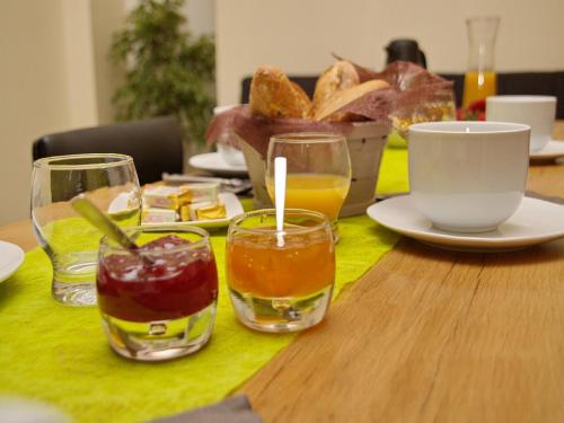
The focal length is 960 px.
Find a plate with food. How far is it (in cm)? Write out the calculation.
Location: (188, 205)
Opposite edges: (143, 203), (241, 206)
Size in the image = √((241 − 143)² + (206 − 203)²) = 98 px
Actual size ≈ 8.9 cm
Depth = focal length × actual size ÷ size in the image = 960 × 8.9 ÷ 98 = 87.2 cm
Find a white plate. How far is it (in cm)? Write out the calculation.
Location: (214, 222)
Opposite edges: (143, 225), (241, 205)
Size in the image = √((241 − 143)² + (225 − 205)²) = 100 px
Actual size ≈ 9.4 cm
Depth = focal length × actual size ÷ size in the image = 960 × 9.4 ÷ 100 = 90.2 cm
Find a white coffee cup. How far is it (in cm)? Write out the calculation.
Location: (468, 173)
Opposite edges: (410, 182), (528, 162)
Size in the image = √((528 − 410)² + (182 − 162)²) = 120 px
Actual size ≈ 9.6 cm
Depth = focal length × actual size ÷ size in the image = 960 × 9.6 ÷ 120 = 76.8 cm
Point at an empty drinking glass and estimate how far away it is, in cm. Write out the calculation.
Location: (73, 227)
Opposite edges: (60, 301), (94, 155)
Size in the image = √((94 − 60)² + (301 − 155)²) = 150 px
Actual size ≈ 11.0 cm
Depth = focal length × actual size ÷ size in the image = 960 × 11.0 ÷ 150 = 70.4 cm
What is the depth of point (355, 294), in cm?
69.8
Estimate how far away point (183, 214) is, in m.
0.858
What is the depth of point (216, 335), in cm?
63.3
